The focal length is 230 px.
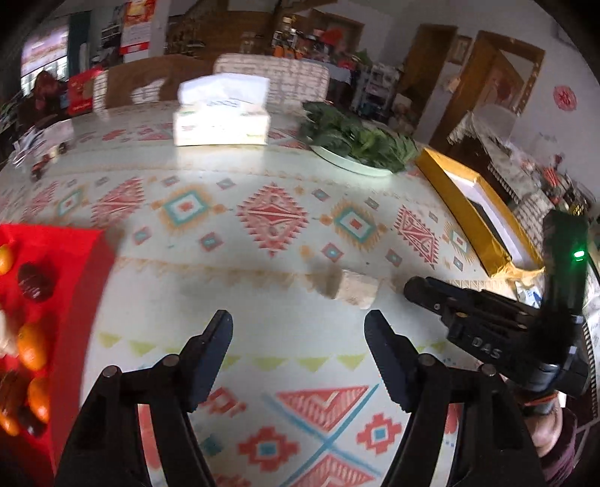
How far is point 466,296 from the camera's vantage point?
0.507 feet

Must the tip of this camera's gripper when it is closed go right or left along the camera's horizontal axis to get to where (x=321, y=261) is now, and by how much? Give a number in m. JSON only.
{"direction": "right", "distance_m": 0.020}

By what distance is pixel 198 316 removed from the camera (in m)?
0.150

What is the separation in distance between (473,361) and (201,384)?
0.244m

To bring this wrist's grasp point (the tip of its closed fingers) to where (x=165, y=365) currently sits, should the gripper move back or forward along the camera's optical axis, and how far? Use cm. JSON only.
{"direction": "back", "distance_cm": 7.0}

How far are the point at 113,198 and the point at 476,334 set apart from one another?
355mm

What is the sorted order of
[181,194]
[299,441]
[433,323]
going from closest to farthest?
1. [299,441]
2. [433,323]
3. [181,194]

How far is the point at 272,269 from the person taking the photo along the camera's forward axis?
19.0cm

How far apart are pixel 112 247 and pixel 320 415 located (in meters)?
0.223

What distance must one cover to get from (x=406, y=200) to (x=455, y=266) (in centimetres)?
12.5

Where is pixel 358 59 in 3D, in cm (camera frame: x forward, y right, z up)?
(189.5, 68.6, 223.8)

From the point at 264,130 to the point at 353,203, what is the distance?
16.8 cm

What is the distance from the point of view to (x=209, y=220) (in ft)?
0.685

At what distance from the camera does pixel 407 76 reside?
98.60 inches

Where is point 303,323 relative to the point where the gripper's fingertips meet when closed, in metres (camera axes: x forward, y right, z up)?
(0.035, 0.004, -0.018)

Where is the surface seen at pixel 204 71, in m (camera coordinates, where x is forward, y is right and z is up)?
(0.559, -0.322, 0.620)

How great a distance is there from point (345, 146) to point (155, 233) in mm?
279

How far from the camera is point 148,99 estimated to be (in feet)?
1.774

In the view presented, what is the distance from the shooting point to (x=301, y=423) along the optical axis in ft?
0.389

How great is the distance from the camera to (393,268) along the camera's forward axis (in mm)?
221

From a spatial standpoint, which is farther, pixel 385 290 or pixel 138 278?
pixel 385 290

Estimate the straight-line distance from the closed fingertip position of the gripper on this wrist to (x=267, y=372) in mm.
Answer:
50

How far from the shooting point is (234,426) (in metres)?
0.109

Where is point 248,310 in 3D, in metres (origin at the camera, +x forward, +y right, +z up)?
(0.163, -0.037, -0.043)

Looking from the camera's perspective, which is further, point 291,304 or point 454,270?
point 454,270

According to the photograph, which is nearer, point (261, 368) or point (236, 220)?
point (261, 368)

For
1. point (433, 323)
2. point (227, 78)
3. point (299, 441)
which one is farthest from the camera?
point (227, 78)
